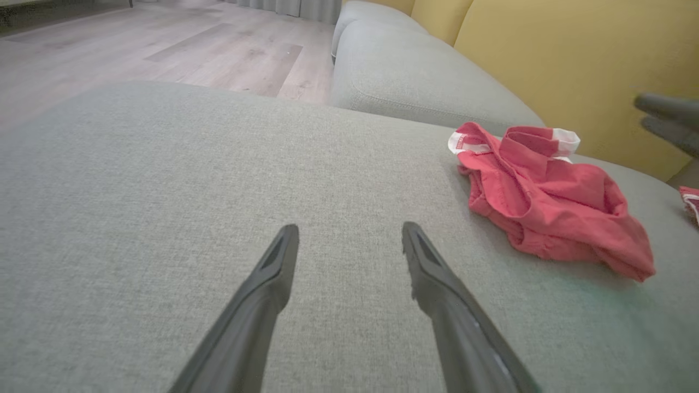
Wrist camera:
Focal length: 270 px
**Question:** Estimate the extra distance from the camera to the yellow backrest seen at (573, 66) compared with the point at (77, 186).
A) 22.7 cm
B) 33.4 cm
C) 49.1 cm
D) 15.4 cm
**Answer:** C

**Question:** In this picture, how far from the camera is the point at (343, 320)?
A) 32.2 cm
B) 16.4 cm
C) 63.4 cm
**Answer:** B

**Question:** Tell me the depth offset from the point at (194, 311) to the garment seen at (552, 201).
A) 6.5 cm
B) 20.6 cm
C) 11.6 cm
D) 3.7 cm
**Answer:** A

**Question:** With the point at (377, 244) as zero, what's the depth of the point at (325, 14)?
A) 446.1 cm
B) 1011.8 cm
C) 671.8 cm
D) 296.2 cm
**Answer:** D

**Question:** I need to know if the point at (633, 277) is closer than 12 cm to the camera.
A) Yes
B) No
**Answer:** B

**Question:** From the camera, how far is the point at (205, 113)?
A) 51.6 cm
B) 11.7 cm
C) 31.5 cm
D) 19.2 cm
**Answer:** C

